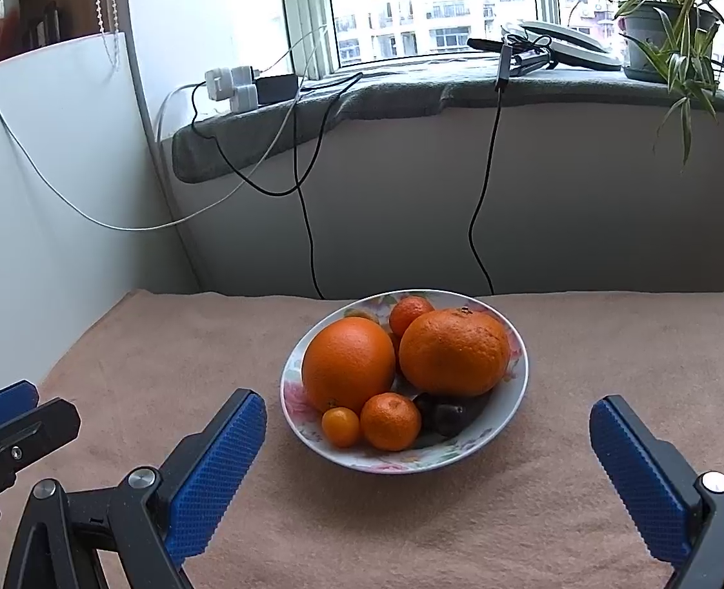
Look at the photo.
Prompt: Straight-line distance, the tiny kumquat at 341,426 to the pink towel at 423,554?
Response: 9 cm.

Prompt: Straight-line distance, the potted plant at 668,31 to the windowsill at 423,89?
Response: 28 cm.

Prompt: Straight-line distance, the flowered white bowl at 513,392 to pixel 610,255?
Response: 32 cm.

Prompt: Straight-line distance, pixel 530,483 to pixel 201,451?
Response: 20 cm.

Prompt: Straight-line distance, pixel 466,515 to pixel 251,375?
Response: 22 cm.

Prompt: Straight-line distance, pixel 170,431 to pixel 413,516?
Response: 22 cm.

